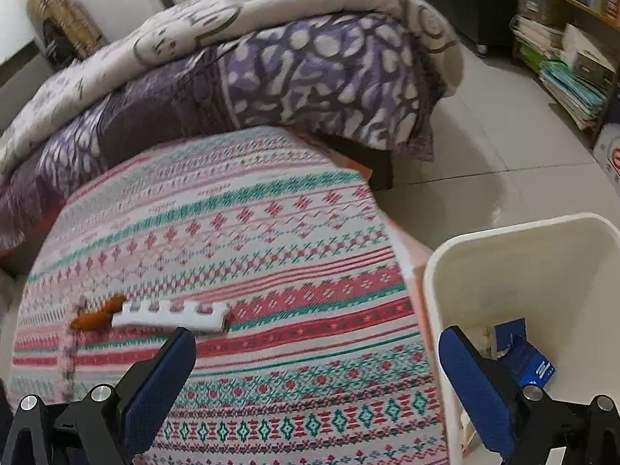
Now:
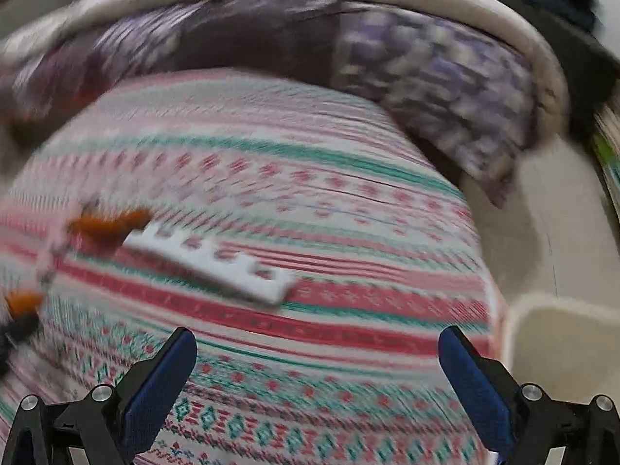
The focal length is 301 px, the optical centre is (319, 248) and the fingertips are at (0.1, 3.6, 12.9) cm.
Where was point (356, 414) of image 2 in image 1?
[301, 396]
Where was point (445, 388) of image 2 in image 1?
[372, 353]
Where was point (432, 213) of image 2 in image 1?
[331, 206]
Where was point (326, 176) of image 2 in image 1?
[236, 213]
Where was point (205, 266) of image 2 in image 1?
[168, 320]
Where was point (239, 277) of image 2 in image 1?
[192, 320]
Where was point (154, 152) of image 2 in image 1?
[111, 248]
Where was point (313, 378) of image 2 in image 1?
[262, 377]
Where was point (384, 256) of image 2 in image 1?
[293, 260]
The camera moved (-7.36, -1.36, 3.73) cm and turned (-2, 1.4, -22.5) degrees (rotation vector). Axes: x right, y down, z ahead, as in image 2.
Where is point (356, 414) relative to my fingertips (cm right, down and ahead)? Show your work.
Match in image 1: (301, 396)
Lens distortion: too large to triangulate
Depth ≈ 15.3 cm
Right of the camera ≈ 2.1 cm
Down from the camera ≈ 9.5 cm
From the fingertips = (right, down, depth) - fingertips = (2.1, 9.5, 15.3) - (0.1, 3.6, 12.9) = (2.0, 5.9, 2.4) cm
Would the fingertips close on that exact spot? no
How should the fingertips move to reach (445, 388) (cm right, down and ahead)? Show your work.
Match in image 1: (372, 353)
Lens distortion: too large to triangulate
Depth ≈ 15.8 cm
Right of the camera ≈ 7.7 cm
Down from the camera ≈ 8.6 cm
From the fingertips = (right, down, depth) - fingertips = (7.7, 8.6, 15.8) - (0.1, 3.6, 12.9) = (7.6, 5.0, 2.9) cm
Would the fingertips close on that exact spot? no
